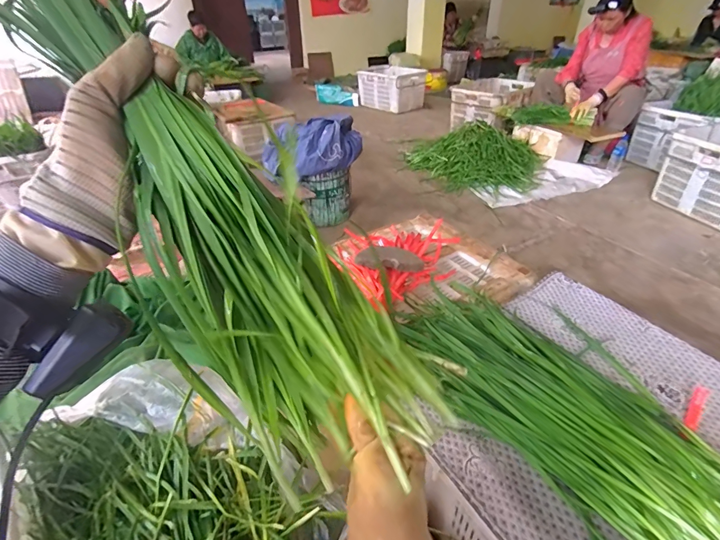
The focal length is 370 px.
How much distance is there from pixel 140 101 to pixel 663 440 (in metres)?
0.619

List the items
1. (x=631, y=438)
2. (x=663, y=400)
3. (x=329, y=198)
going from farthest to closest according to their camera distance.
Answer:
1. (x=329, y=198)
2. (x=663, y=400)
3. (x=631, y=438)

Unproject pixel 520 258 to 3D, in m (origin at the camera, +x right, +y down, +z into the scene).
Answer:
(0.708, -0.052, 1.646)

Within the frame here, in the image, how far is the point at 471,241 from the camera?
37.68 inches

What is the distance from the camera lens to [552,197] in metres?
2.105

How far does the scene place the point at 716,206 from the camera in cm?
180.5

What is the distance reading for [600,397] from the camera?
1.561ft

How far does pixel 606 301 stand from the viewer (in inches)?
29.27

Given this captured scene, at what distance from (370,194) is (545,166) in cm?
124.0

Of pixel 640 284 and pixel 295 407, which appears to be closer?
pixel 295 407

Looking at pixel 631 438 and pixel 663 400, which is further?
pixel 663 400

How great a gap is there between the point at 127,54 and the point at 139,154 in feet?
0.222

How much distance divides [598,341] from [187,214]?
68.8 centimetres

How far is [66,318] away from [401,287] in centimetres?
57.9

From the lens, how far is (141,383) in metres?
0.718

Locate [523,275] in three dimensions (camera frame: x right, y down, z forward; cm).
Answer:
(36.4, 1.1, 83.2)

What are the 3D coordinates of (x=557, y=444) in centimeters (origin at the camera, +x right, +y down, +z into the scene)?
(23.5, 20.8, 44.4)

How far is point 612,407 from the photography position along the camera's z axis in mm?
463

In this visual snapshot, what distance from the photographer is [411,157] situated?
269.4cm

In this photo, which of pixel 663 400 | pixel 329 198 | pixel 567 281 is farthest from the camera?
pixel 329 198

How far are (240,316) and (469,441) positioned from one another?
0.375 metres

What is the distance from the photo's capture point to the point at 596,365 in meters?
0.604

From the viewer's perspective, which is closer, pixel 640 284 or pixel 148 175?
pixel 148 175
